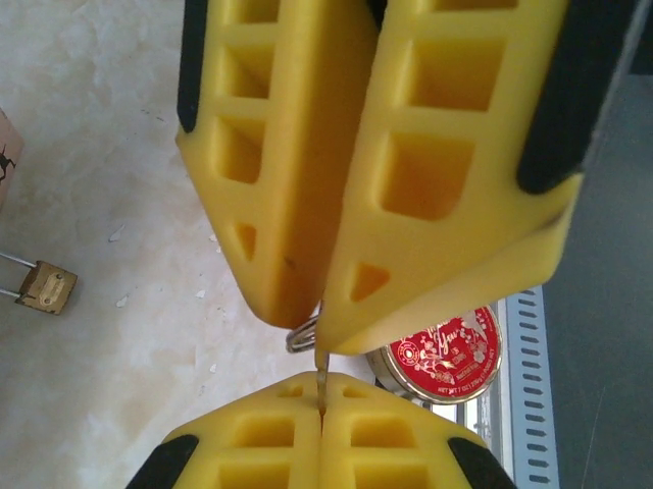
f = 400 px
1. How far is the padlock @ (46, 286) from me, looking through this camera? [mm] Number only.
259
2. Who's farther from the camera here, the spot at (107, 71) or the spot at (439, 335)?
spot at (107, 71)
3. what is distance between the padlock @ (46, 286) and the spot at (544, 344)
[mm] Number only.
392
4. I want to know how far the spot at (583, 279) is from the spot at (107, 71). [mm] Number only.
489
